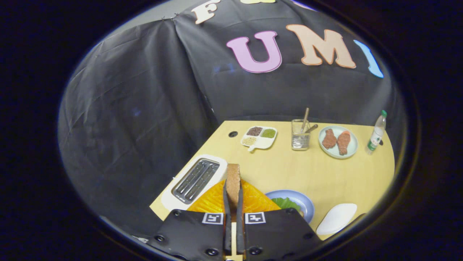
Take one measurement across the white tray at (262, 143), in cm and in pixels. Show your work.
Physical size ≈ 15.9 cm
Edges: (241, 138), (275, 138)
Size in pixels = 275 − 241 = 34 px
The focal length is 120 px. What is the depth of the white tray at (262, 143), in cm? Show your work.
Depth = focal length × physical size / size in pixels = 120 × 15.9 / 34 = 56.1 cm
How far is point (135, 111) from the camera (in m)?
0.48
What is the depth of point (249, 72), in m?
0.60
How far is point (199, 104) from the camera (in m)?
0.84
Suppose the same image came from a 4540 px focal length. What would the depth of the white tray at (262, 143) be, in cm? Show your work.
Depth = focal length × physical size / size in pixels = 4540 × 15.9 / 34 = 2123.1 cm
